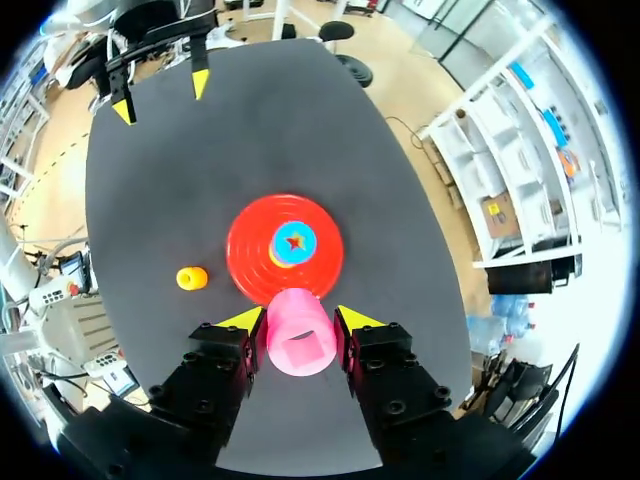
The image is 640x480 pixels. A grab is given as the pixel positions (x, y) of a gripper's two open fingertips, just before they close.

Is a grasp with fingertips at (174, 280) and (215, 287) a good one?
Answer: Yes

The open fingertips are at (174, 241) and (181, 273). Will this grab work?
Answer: No

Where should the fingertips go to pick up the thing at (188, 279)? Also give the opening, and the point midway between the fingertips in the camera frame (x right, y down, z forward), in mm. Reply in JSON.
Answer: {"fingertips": [[192, 260], [197, 296]], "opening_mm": 50, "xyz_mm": [-158, 62, 260]}

